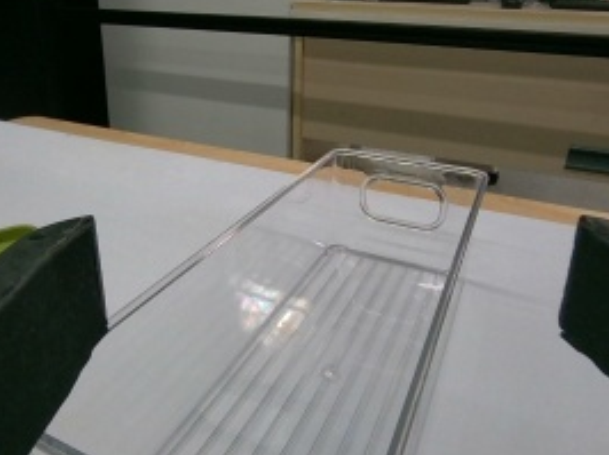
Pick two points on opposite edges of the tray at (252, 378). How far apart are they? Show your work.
True span ≈ 10.1 cm
Edge pixels: (152, 288), (433, 363)
Span in the image = √((433 − 152)² + (363 − 288)²) = 291 px
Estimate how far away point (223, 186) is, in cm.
46.2
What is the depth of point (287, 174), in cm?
49.0
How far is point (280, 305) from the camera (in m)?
0.290
